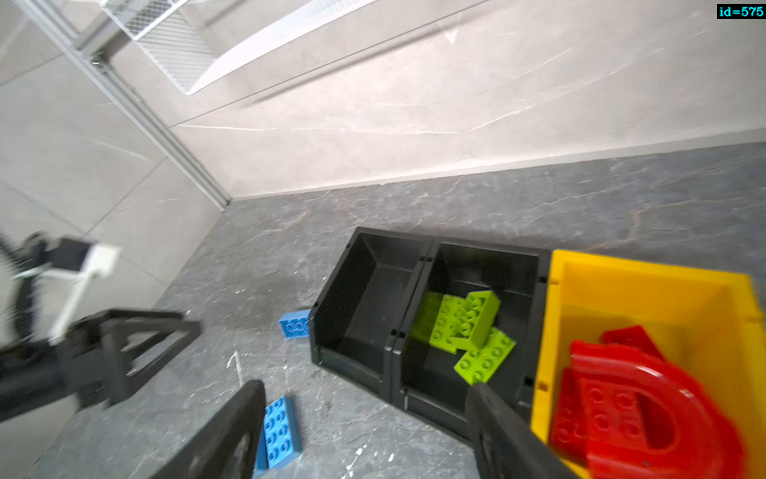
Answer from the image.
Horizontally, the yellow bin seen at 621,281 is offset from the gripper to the right.
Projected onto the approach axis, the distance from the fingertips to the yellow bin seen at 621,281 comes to 0.13 meters.
